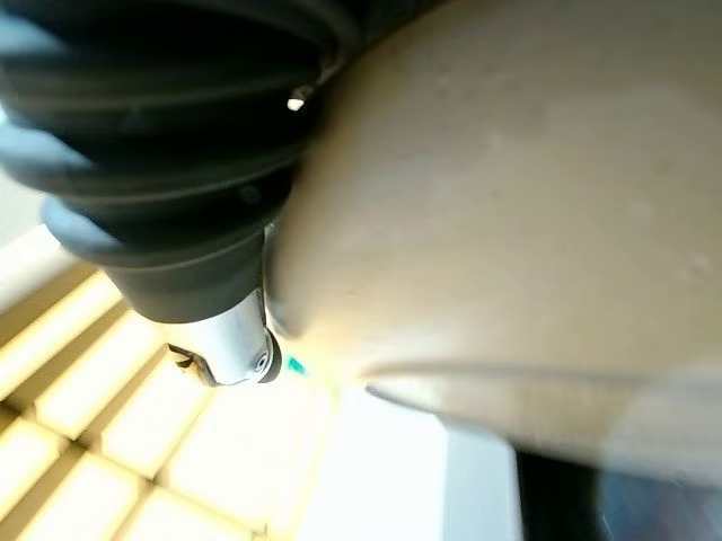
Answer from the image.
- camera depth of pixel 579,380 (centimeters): 8.8
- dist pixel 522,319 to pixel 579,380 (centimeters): 2.1
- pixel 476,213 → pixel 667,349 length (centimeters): 5.2
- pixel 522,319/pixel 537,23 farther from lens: pixel 522,319
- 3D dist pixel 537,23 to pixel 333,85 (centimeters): 3.8
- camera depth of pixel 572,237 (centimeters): 7.5
